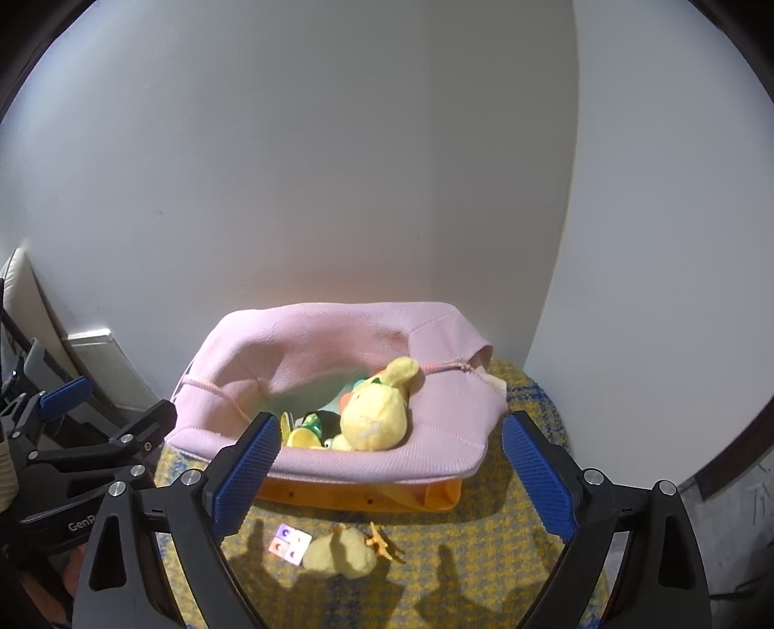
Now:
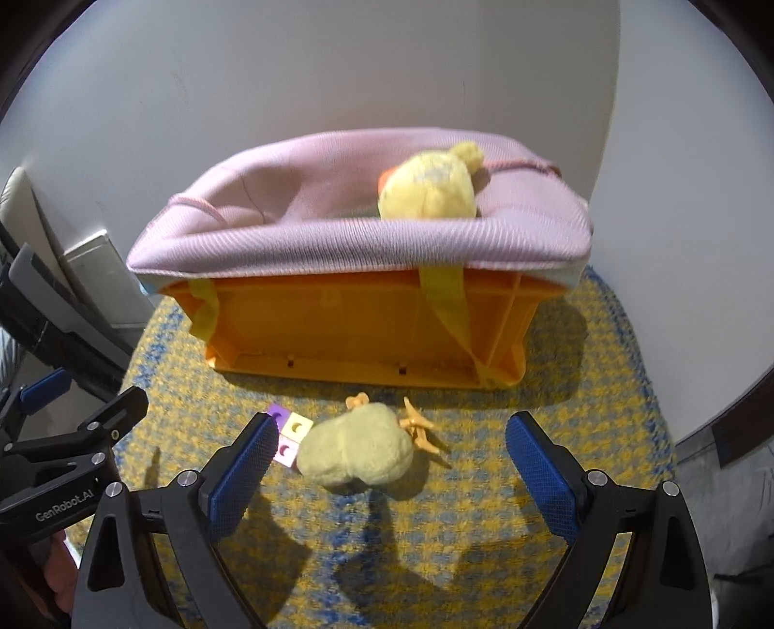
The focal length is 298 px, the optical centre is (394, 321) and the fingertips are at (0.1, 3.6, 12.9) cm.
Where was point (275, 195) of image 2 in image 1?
[264, 363]
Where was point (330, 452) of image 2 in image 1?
[323, 560]
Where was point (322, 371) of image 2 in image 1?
[314, 500]
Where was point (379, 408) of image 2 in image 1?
[352, 534]
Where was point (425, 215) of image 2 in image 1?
[369, 447]
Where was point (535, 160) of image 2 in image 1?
[460, 362]
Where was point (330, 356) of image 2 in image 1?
[319, 492]
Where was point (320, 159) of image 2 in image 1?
[298, 335]
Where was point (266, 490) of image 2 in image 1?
[282, 577]
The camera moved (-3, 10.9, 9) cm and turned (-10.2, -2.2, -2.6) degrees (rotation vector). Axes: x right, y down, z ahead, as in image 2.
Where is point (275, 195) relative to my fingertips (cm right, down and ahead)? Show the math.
Same point in image 1: (264, 363)
Lens distortion: too large to triangulate
Estimated depth: about 25.3 cm
Right of the camera: about -11.5 cm
Down from the camera: about -12.2 cm
Offset = (right, down, depth) - fingertips = (-11.5, -12.2, 25.3) - (0.1, 3.6, 12.9) = (-11.6, -15.8, 12.4) cm
Would the fingertips close on that exact spot? no
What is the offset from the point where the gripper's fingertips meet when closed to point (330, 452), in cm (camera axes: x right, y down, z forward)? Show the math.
Same point in image 1: (323, 560)
Lens distortion: too large to triangulate
Estimated depth: about 16.6 cm
Right of the camera: about -3.9 cm
Down from the camera: about 8.0 cm
Offset = (right, down, depth) - fingertips = (-3.9, 8.0, 16.6) - (0.1, 3.6, 12.9) = (-4.0, 4.4, 3.7) cm
Would the fingertips close on that exact spot? no
